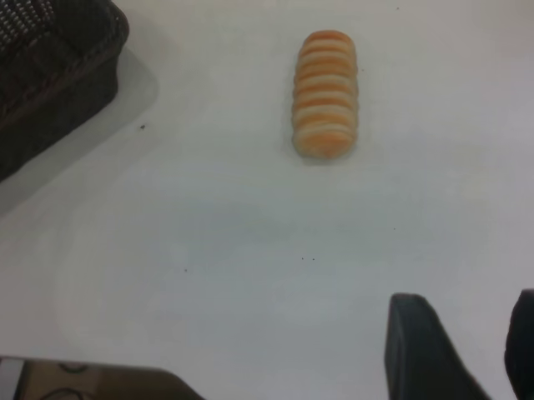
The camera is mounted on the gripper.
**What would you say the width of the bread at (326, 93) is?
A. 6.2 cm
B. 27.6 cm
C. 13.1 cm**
A

